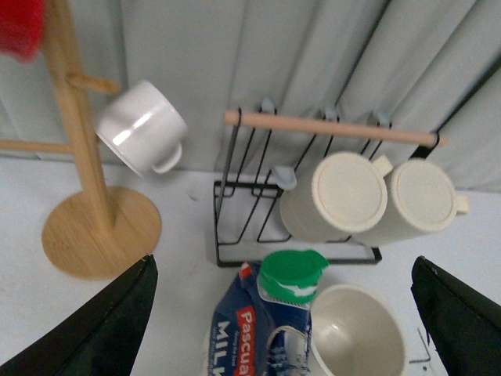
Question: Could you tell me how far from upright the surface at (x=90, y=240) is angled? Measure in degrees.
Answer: roughly 89°

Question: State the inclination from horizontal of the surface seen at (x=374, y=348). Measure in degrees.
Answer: roughly 86°

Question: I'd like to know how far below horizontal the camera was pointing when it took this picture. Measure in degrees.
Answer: roughly 47°

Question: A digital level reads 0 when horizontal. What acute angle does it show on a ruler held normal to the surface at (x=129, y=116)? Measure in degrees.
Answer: roughly 58°

